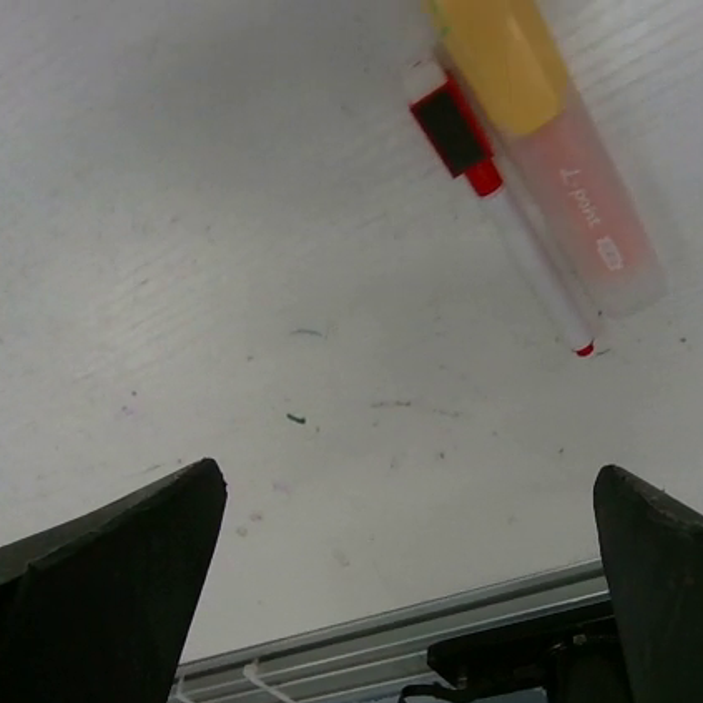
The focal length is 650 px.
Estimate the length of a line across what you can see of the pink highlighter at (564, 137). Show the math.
True size ≈ 2.5 cm
Opposite edges: (515, 166), (593, 121)
Size in the image = √((593 − 515)² + (166 − 121)²) = 90 px
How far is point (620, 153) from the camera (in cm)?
19.2
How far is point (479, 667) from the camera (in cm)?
41.9
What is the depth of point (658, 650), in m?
0.111
